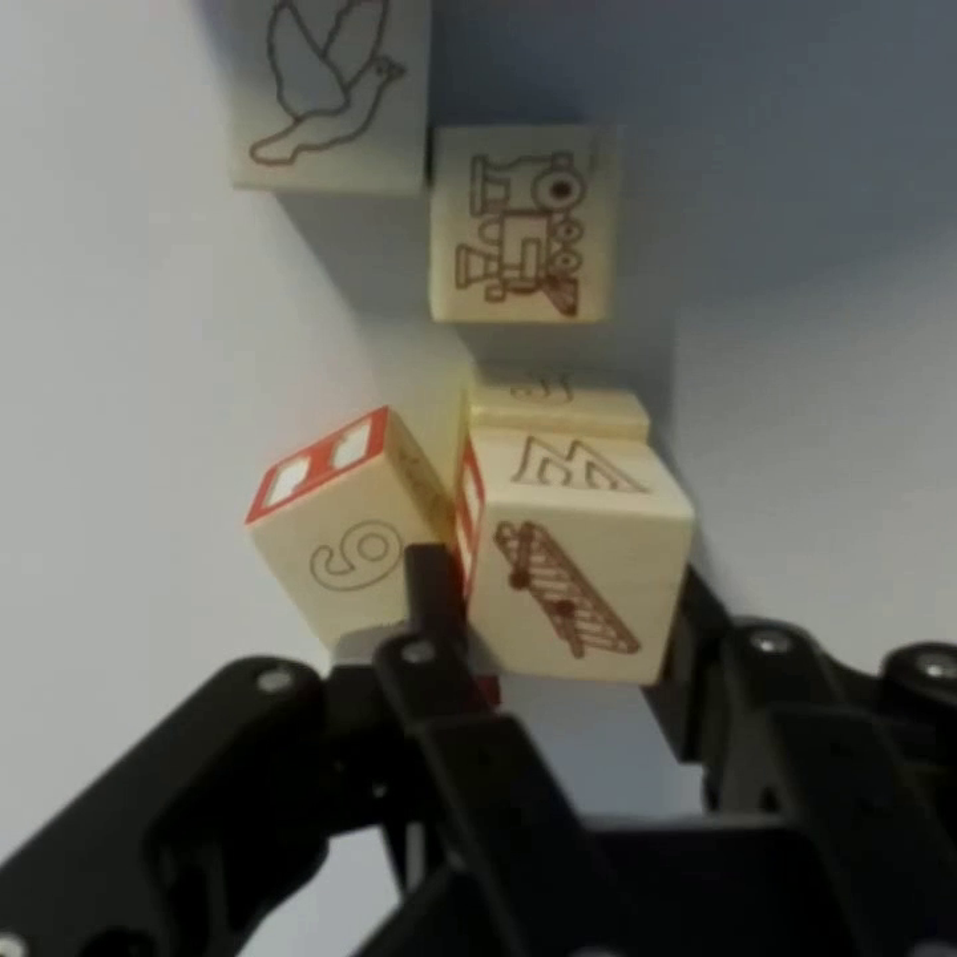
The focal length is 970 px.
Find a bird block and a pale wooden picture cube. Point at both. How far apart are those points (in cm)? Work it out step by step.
Bird block: at (328, 55), depth ≈ 14.4 cm
Pale wooden picture cube: at (524, 177), depth ≈ 15.0 cm
Difference across the image ≈ 3.4 cm
Depth difference = 15.0 - 14.4 = 0.6 cm
Distance = sqrt(difference across the image^2 + depth difference^2) = sqrt(3.4^2 + 0.6^2) = 3.5 cm
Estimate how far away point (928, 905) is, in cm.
7.4
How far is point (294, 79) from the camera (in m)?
0.145
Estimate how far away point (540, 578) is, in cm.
14.5
